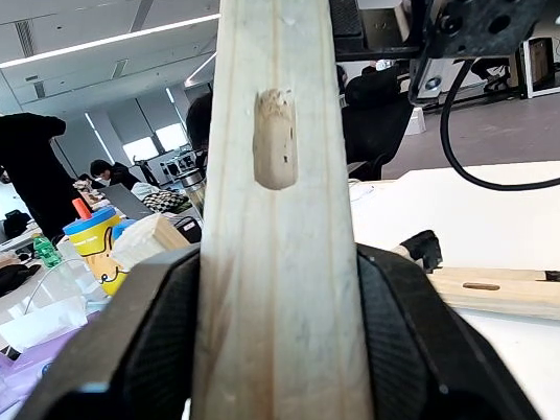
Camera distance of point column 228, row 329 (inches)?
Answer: Somewhere near 2.7 inches.
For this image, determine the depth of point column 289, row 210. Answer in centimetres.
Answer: 8.2 centimetres from the camera.
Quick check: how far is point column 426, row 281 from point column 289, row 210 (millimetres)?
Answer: approx 35 millimetres
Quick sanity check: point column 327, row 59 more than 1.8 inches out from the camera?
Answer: Yes.
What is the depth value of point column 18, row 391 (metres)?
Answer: Around 0.429 metres.
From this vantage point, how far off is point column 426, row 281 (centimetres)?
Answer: Estimated at 6.4 centimetres.
